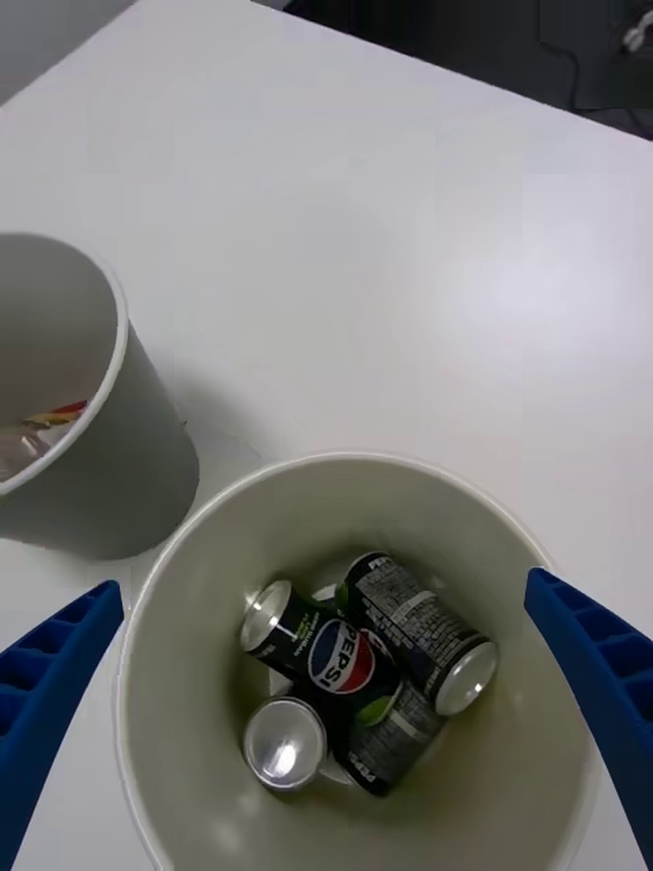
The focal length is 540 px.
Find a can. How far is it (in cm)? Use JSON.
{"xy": [448, 660], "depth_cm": 31.1}
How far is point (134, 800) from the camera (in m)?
0.214
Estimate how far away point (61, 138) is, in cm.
78.4
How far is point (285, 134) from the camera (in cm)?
73.7
